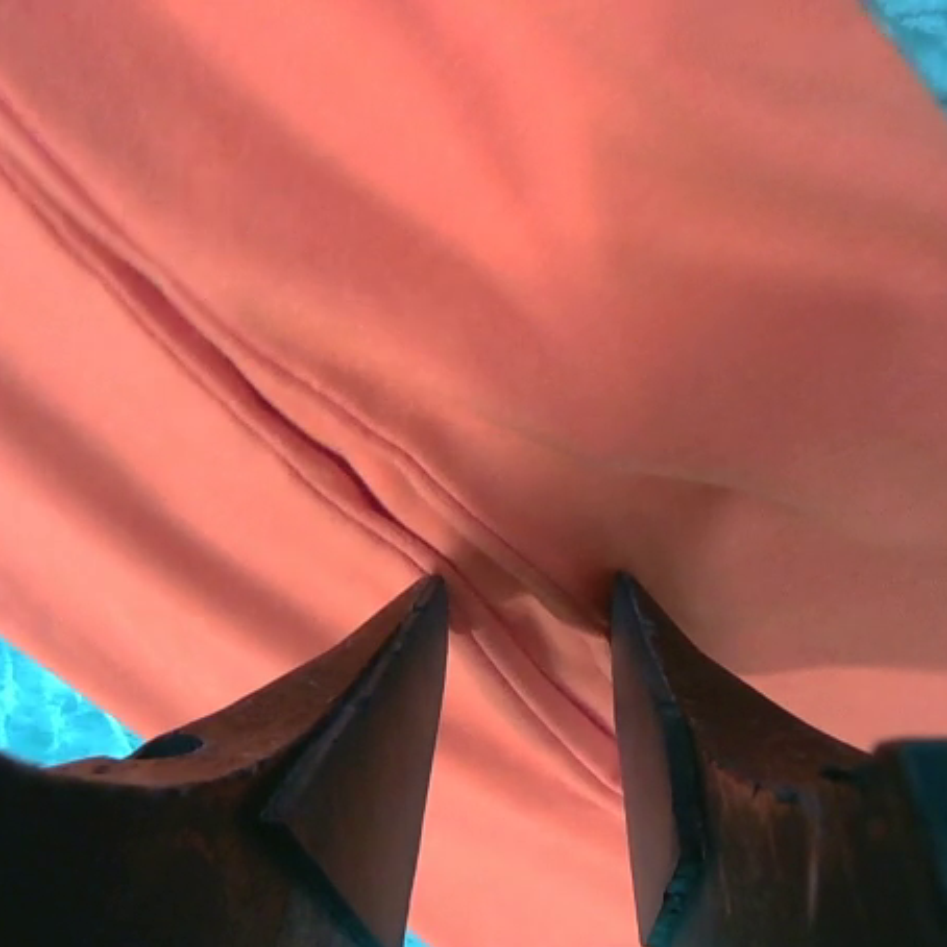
Q1. From the fingertips, how far forward (along the gripper axis) is the cloth at (280,311) in centimetres? A rough figure will do.
A1. 2

Q2. Is the cloth at (280,311) on the left or right of the gripper as seen in the photo?
A2. left

